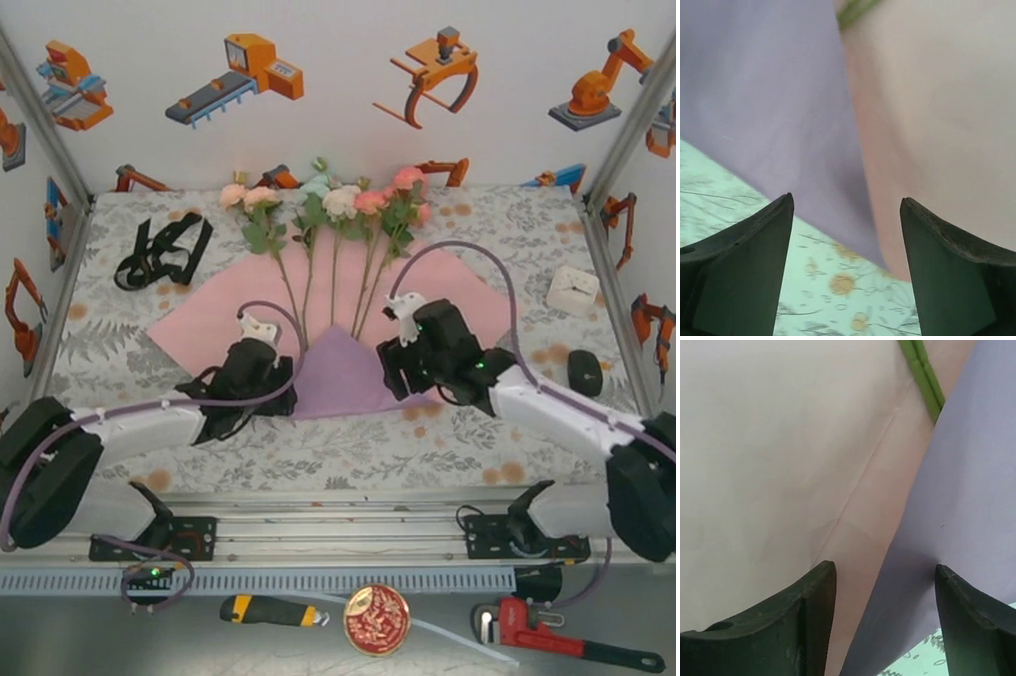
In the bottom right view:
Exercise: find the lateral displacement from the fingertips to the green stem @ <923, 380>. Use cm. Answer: Just about 1.8 centimetres right.
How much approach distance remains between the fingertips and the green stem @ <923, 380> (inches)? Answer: Still 2.8 inches.
